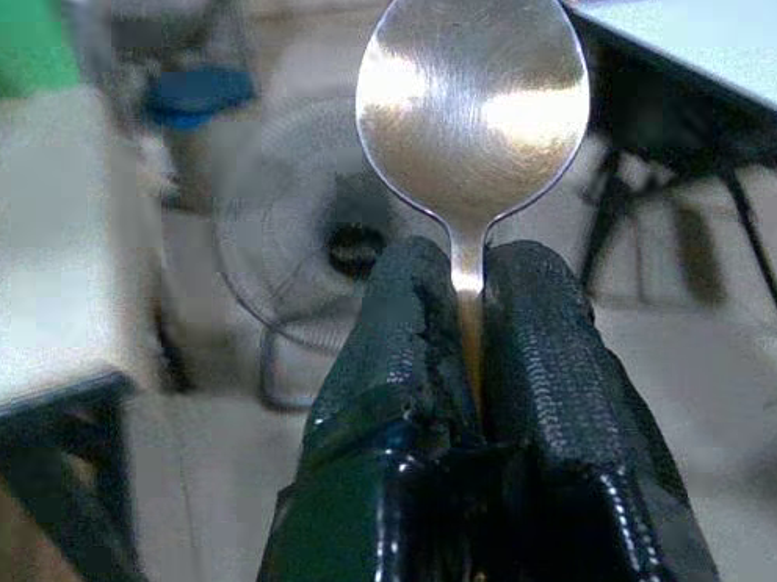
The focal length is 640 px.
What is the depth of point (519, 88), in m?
0.12
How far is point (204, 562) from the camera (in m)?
0.83
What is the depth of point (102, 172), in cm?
39.8
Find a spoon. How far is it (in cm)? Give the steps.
Location: (472, 110)
Opposite edges: (356, 124), (541, 197)
Size in pixels = √((541 - 356)² + (197 - 124)²) = 199 px
Actual size ≈ 3.6 cm
Depth = focal length × actual size / size in pixels = 640 × 3.6 / 199 = 11.6 cm
